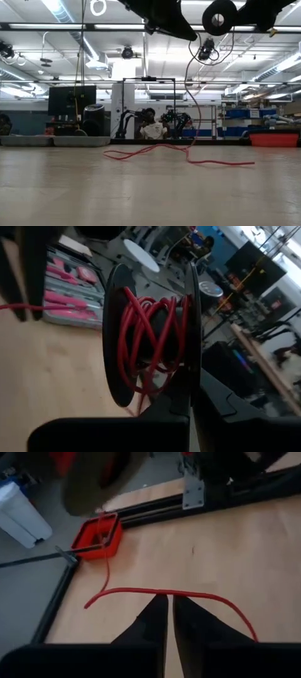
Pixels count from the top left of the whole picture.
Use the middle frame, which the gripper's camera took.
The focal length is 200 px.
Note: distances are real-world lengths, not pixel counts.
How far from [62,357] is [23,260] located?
30.5 cm

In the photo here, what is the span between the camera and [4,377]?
0.327m

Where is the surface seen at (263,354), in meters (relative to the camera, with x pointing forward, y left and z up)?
(2.212, -1.294, -0.184)

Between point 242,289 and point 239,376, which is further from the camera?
point 242,289

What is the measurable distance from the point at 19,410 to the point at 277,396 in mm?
2423

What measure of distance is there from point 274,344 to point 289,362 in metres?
0.335

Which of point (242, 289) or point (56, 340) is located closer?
point (56, 340)

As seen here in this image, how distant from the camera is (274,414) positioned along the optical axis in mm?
2179

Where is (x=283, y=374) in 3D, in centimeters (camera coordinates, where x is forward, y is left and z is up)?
(233.3, -163.0, -43.6)

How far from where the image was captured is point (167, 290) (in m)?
3.869

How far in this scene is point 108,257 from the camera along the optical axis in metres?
3.033

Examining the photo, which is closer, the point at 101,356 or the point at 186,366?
the point at 186,366

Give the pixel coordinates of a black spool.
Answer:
(150,342)

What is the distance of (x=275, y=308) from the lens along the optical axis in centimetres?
402.5

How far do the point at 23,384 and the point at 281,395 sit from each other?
2188mm

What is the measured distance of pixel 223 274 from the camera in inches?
104.58

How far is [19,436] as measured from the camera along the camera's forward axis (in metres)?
0.291

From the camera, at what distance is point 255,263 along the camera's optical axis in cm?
220.3
